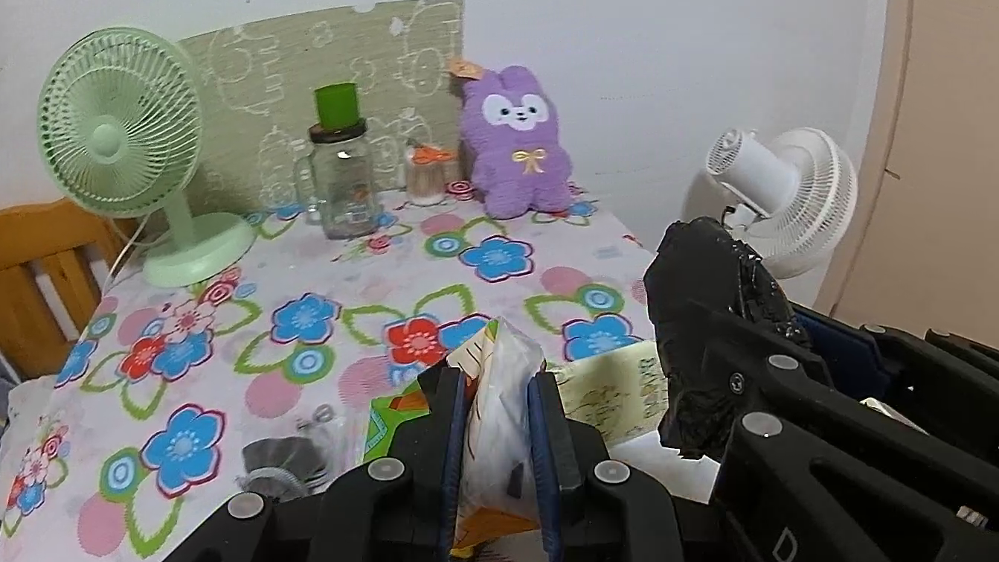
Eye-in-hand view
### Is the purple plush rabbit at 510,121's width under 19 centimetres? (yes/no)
yes

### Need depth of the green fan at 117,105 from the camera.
Roughly 31.2 centimetres from the viewpoint.

